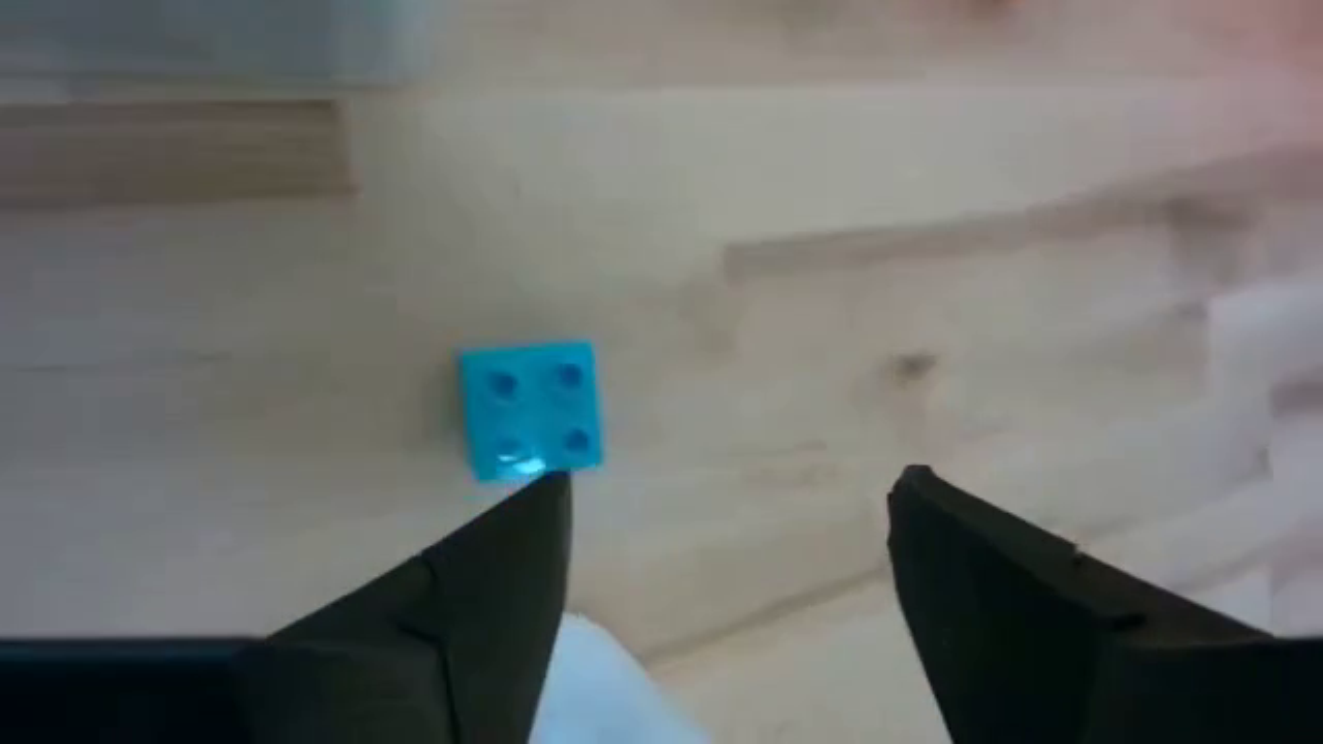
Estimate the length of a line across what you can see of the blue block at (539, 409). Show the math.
Real size ~ 3.1 cm
Endpoints: (466, 417), (598, 404)
Size in the image = sqrt((598 - 466)**2 + (417 - 404)**2) = 133 px
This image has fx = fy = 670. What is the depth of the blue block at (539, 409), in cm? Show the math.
Distance = focal length * real size / size in the image = 670 * 3.1 / 133 = 15.6 cm
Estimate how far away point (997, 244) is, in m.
0.234
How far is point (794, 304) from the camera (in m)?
0.207
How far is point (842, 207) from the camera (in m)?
0.210
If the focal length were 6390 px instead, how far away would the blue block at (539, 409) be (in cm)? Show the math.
Distance = focal length * real size / size in the image = 6390 * 3.1 / 133 = 148.9 cm
